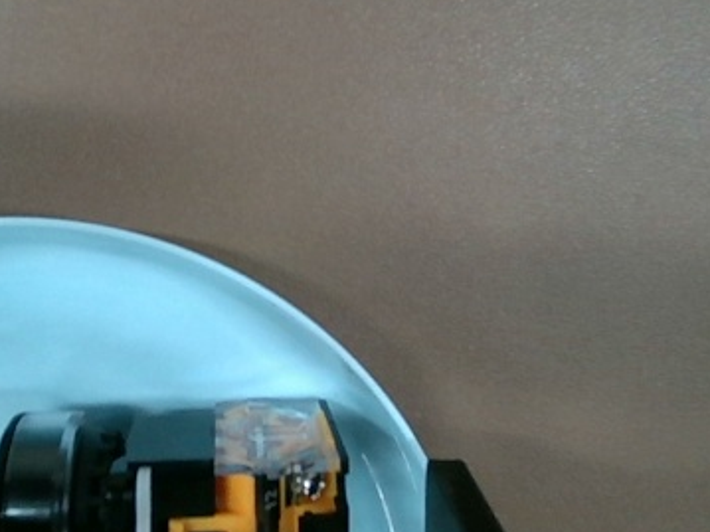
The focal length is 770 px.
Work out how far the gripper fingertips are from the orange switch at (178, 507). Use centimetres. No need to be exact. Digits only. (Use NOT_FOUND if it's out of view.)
3
